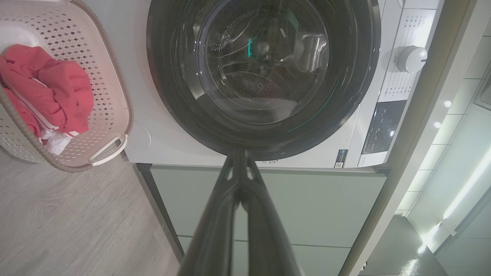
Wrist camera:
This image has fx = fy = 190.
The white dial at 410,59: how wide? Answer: ~6.1 cm
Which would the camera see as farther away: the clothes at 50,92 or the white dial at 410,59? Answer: The white dial
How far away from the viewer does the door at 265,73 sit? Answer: ~48.0 cm
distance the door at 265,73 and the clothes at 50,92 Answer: ~44.6 cm
